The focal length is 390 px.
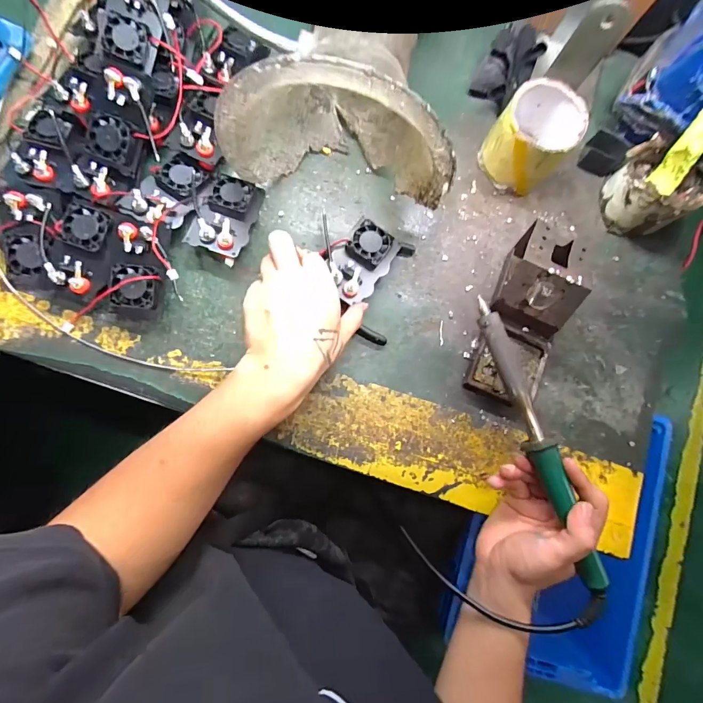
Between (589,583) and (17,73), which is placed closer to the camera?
(589,583)

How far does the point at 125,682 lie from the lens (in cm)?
15.4

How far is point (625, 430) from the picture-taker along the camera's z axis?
1.396 feet

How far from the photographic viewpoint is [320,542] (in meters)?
0.433

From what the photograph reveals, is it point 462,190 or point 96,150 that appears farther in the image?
point 462,190

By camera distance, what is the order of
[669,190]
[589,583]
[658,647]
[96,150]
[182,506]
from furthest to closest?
[658,647], [669,190], [96,150], [589,583], [182,506]

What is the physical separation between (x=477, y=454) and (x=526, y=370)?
102 mm

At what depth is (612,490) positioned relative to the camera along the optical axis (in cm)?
41.8

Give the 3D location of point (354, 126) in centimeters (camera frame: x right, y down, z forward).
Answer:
(0.4, -25.3, 44.1)

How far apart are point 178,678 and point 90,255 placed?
1.169ft

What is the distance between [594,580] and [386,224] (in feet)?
1.271

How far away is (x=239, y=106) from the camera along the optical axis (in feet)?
1.056

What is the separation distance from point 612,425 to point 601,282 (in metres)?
0.158

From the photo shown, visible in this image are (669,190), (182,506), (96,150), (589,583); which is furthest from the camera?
(669,190)

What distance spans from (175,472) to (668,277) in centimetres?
55.1

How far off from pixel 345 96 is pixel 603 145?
1.006 feet

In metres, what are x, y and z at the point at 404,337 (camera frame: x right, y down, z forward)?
(0.057, -0.015, 0.423)

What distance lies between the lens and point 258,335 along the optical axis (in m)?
0.317

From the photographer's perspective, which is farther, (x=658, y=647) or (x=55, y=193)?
(x=658, y=647)

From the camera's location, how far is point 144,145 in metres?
0.395

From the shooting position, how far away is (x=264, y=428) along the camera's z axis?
0.298 meters

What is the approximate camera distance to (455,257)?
444 millimetres

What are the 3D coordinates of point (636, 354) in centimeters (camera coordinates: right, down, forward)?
(32.0, 0.4, 44.1)
